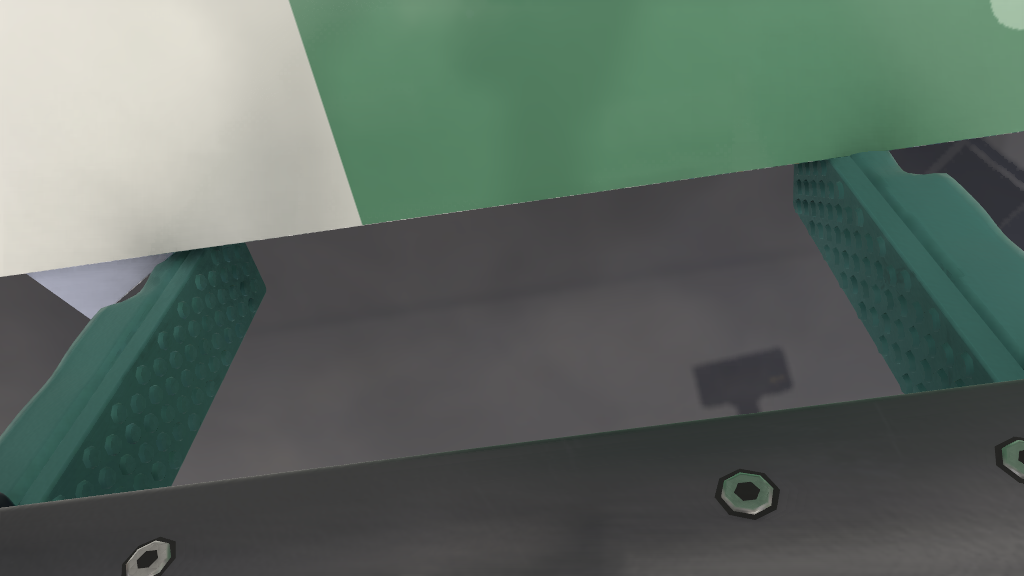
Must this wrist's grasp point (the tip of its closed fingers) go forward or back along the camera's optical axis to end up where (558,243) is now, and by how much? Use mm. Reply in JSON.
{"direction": "forward", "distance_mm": 52}

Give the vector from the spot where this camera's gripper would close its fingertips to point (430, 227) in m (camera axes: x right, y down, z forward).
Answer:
(-0.021, 0.000, 0.049)

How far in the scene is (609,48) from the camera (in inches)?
4.45

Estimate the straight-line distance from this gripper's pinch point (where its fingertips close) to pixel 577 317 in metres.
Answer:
0.073

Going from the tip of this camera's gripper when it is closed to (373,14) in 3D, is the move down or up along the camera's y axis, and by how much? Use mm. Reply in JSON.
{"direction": "up", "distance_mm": 24}

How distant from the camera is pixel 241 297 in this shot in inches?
5.98

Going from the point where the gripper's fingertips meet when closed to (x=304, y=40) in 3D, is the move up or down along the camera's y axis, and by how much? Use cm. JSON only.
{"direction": "up", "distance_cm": 2.1}

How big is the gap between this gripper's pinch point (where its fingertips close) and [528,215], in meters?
0.047

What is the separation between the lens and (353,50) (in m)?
0.114

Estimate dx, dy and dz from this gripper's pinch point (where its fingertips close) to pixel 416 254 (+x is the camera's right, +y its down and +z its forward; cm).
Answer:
(-2.6, 0.7, 5.4)

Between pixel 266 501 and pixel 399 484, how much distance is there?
12mm

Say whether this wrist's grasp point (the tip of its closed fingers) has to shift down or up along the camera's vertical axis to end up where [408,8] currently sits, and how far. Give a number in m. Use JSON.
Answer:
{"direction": "up", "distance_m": 0.025}

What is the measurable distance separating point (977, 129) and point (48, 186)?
15.3cm

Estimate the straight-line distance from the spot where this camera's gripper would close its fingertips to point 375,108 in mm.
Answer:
41

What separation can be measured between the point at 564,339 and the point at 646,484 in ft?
0.531

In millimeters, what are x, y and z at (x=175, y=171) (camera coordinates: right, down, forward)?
(-56, -19, 126)

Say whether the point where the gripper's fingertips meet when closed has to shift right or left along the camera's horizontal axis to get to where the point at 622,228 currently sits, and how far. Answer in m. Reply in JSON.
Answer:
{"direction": "right", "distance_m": 0.030}

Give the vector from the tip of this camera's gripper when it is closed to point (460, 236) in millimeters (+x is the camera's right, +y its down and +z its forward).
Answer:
(-13, 2, 51)

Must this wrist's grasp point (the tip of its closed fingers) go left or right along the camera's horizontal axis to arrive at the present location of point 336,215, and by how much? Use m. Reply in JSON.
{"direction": "left", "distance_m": 0.030}

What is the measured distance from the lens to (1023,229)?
7.84 inches
